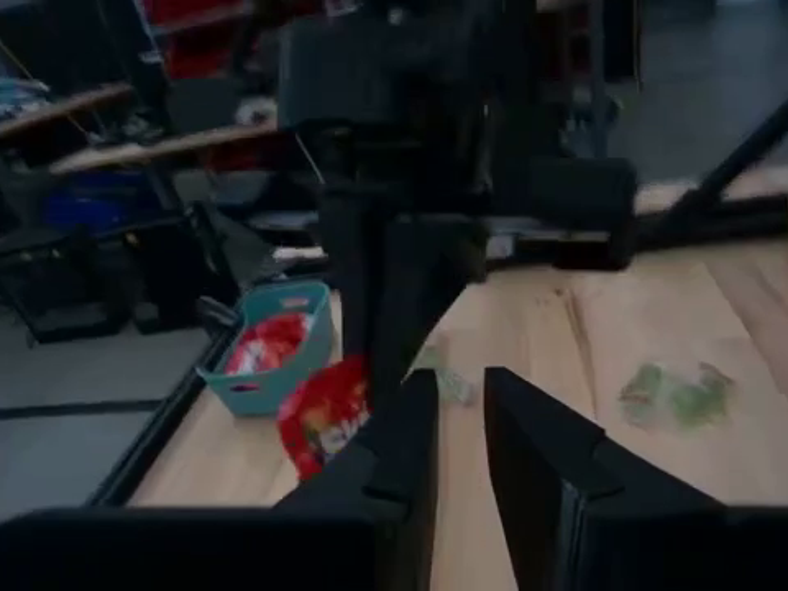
- How far must the fingertips go to be at the teal bin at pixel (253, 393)?
- About 0.404 metres
- the move, not forward, that aims the claw at the red candy packet at pixel (322, 417)?
- Left 0.041 metres and down 0.053 metres
- Would the red candy packet at pixel (322, 417) remain out ahead of the end effector after it moves 0.04 metres forward? Answer yes or no.
- Yes
